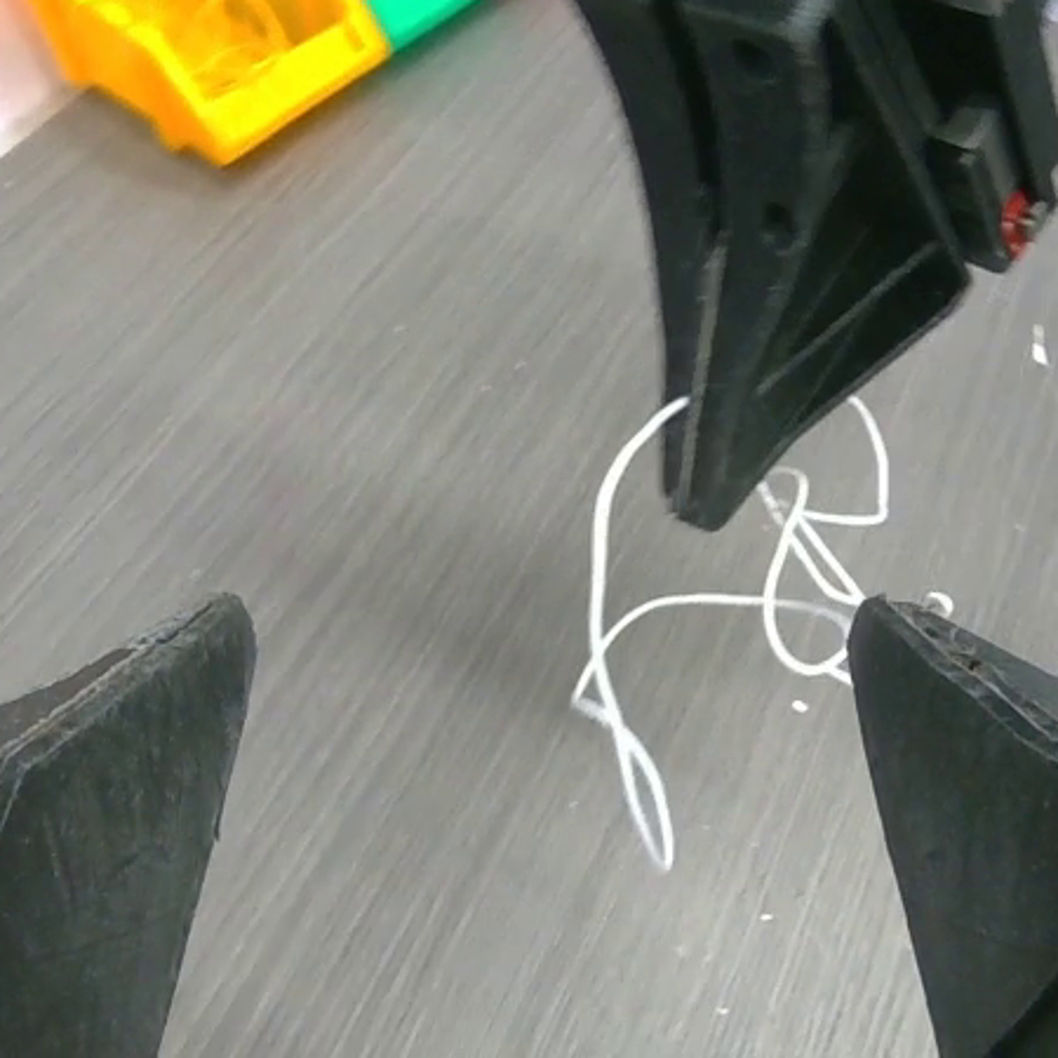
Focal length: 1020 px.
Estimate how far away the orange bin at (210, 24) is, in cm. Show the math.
Real size ≈ 18.9 cm
Opposite edges: (52, 47), (389, 47)
Apparent size = 389 - 52 = 337 px
Depth = focal length * real size / apparent size = 1020 * 18.9 / 337 = 57.2 cm
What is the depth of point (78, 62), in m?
0.572
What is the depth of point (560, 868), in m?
0.363
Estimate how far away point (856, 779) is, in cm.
38.2
